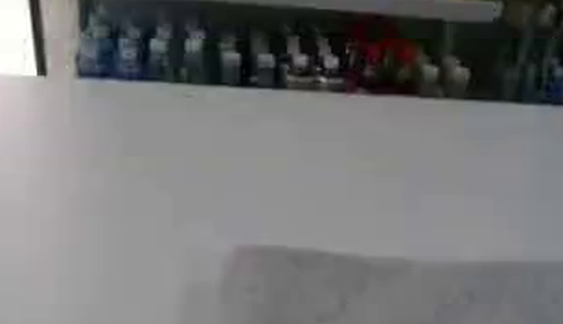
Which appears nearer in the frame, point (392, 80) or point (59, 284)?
point (59, 284)

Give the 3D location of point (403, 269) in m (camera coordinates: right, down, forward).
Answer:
(0.063, 0.056, 0.314)

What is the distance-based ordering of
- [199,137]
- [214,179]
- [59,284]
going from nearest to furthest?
[59,284] < [214,179] < [199,137]

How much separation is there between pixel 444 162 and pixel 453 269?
0.463ft

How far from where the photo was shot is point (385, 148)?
457 mm

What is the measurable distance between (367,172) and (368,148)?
1.50 inches

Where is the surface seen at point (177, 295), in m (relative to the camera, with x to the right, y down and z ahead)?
(-0.050, 0.064, 0.283)

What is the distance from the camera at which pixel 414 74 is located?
53.15 inches

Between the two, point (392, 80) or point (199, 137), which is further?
point (392, 80)

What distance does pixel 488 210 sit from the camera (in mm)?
392

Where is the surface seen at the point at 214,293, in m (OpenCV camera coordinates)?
(-0.032, 0.063, 0.286)

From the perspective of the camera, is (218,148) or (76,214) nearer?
(76,214)

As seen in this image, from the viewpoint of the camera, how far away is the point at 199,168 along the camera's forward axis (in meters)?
0.40

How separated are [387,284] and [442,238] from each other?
0.07 metres

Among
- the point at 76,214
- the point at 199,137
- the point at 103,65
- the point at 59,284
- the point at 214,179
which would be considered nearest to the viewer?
the point at 59,284

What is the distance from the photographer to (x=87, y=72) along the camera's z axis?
126.8cm

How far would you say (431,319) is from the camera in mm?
276

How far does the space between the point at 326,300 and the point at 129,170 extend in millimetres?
168

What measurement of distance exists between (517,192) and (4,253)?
32.4 cm

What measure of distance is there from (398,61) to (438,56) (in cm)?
17.8

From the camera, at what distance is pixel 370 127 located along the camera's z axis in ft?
1.61

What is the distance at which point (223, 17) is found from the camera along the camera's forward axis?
1.48m

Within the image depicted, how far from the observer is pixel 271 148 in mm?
437
